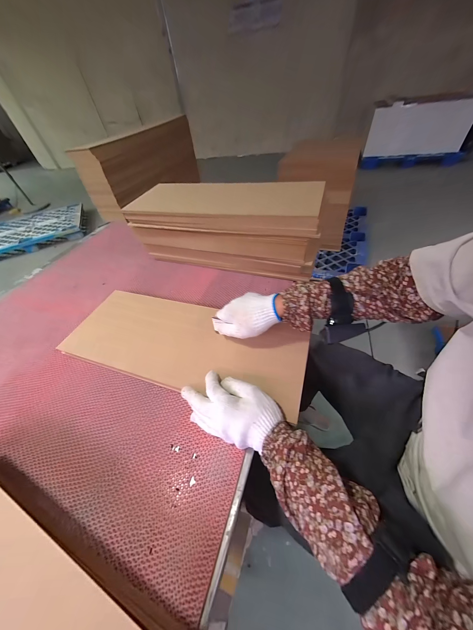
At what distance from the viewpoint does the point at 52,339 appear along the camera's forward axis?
21.15 inches

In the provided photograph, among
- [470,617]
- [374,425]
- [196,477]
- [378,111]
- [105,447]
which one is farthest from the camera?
[378,111]

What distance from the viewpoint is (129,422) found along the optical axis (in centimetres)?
39.4

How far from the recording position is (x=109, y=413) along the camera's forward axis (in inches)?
16.25

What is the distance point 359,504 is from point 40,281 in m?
0.940

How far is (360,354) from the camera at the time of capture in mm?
533

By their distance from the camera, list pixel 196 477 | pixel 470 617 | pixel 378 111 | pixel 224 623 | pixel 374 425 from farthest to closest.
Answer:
pixel 378 111 → pixel 224 623 → pixel 374 425 → pixel 196 477 → pixel 470 617

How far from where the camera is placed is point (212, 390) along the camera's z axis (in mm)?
346

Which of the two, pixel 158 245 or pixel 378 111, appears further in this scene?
pixel 378 111

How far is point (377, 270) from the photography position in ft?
1.142

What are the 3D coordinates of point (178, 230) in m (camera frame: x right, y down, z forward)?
(-0.157, -0.229, 0.583)

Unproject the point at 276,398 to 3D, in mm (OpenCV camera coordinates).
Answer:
(68, 140, 363)

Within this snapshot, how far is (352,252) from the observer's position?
1.490 meters

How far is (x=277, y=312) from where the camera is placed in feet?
1.218

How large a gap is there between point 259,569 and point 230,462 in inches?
29.74

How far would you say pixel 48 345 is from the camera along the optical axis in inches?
20.79

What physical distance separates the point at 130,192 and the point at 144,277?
2.764ft

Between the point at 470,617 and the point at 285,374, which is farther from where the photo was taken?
the point at 285,374

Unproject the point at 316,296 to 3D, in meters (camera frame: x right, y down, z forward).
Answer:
(0.133, -0.031, 0.361)

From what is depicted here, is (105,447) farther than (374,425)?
No

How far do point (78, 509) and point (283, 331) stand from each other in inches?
17.19

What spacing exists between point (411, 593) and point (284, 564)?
2.744ft

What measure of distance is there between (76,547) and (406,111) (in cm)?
286.4
